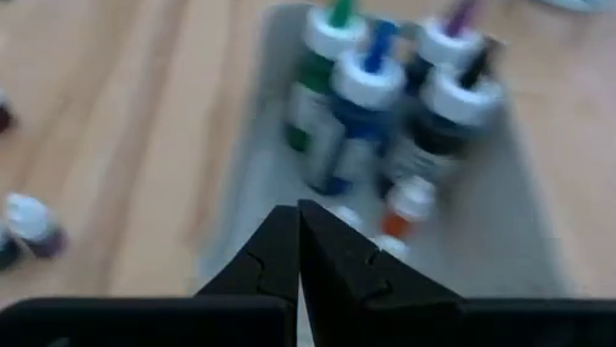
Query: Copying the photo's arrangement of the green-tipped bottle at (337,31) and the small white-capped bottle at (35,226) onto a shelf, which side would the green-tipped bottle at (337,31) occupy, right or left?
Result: Right.
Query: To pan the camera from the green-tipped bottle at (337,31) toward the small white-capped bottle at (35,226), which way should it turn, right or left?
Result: Left.
